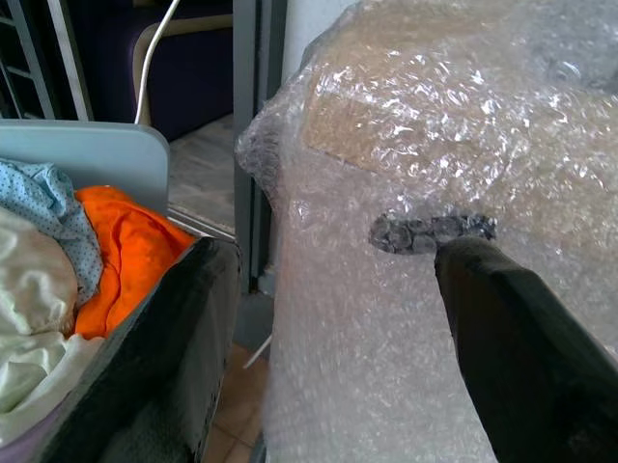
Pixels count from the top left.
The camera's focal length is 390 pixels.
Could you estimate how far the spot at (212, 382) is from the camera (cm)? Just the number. 7.8
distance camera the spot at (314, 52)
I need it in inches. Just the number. 7.3
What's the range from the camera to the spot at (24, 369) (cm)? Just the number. 26.5
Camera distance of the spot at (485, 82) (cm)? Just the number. 15.0
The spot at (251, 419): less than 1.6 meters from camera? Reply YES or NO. YES.
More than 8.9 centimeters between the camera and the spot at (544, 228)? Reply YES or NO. YES.
